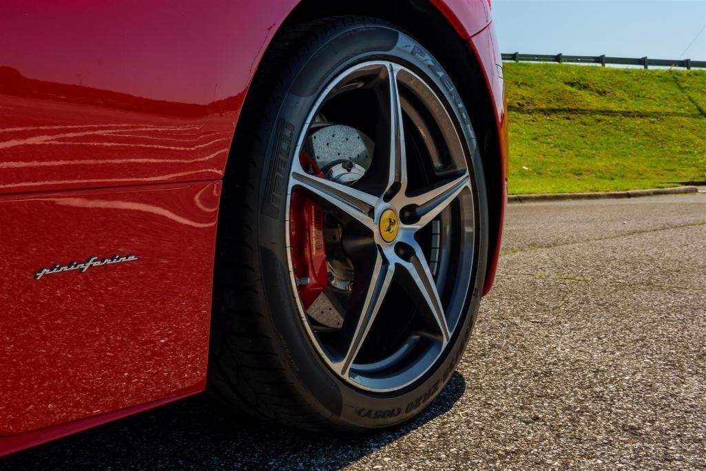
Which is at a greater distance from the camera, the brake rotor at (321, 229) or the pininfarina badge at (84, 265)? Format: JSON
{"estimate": "brake rotor"}

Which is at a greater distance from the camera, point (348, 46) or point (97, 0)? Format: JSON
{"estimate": "point (348, 46)"}

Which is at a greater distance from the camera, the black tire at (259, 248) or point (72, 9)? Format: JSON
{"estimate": "black tire at (259, 248)"}

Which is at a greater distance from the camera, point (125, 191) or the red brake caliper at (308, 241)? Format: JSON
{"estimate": "red brake caliper at (308, 241)"}

